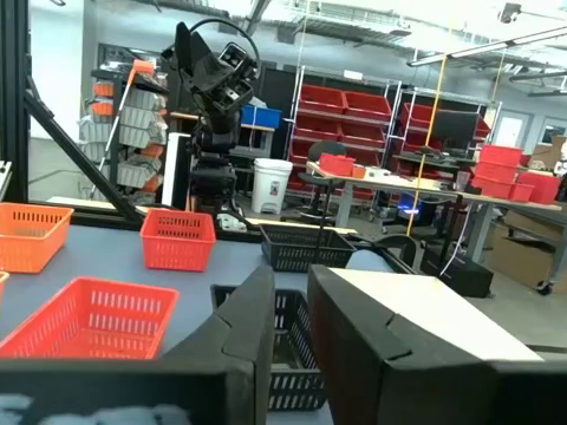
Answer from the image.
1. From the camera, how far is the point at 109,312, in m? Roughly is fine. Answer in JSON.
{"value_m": 0.40}
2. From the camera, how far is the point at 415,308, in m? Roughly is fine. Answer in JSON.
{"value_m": 0.52}
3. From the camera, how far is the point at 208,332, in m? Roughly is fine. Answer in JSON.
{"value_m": 0.07}
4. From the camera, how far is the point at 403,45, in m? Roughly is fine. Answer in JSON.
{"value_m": 4.68}
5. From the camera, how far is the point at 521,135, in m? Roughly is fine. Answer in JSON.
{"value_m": 4.87}
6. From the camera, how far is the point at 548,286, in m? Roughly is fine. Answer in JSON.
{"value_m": 3.02}
